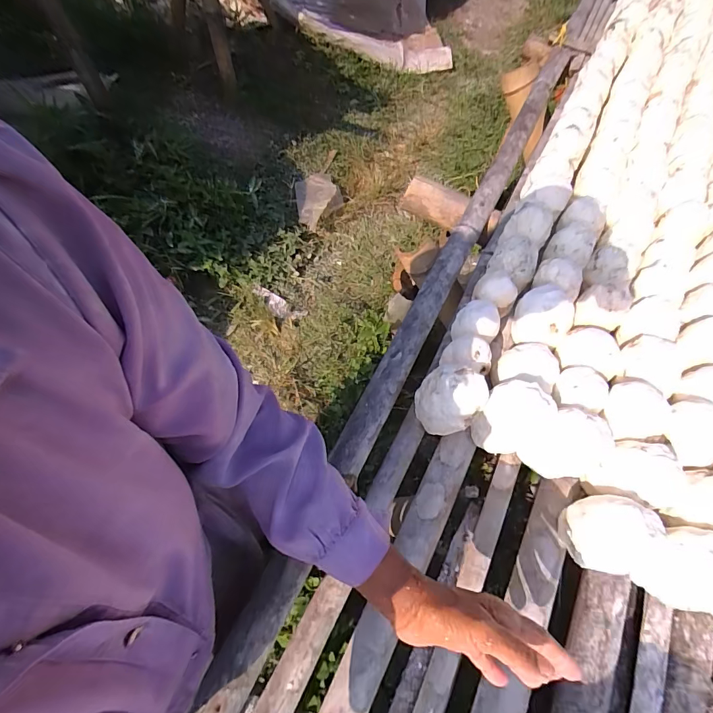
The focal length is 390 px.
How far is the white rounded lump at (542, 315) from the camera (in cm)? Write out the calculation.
Opposite edges: (512, 316), (574, 316)
Real span ≈ 9.2 cm
Span in the image = 574 - 512 = 62 px
Distance from the camera = focal length × real span / span in the image = 390 × 9.2 / 62 = 57.9 cm
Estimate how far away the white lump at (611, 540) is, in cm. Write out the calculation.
Opposite edges: (557, 532), (665, 532)
Real span ≈ 12.7 cm
Span in the image = 665 - 557 = 108 px
Distance from the camera = focal length × real span / span in the image = 390 × 12.7 / 108 = 45.9 cm
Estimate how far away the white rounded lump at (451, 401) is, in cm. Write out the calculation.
Opposite edges: (414, 397), (488, 397)
Real span ≈ 9.9 cm
Span in the image = 488 - 414 = 74 px
Distance from the camera = focal length × real span / span in the image = 390 × 9.9 / 74 = 52.2 cm
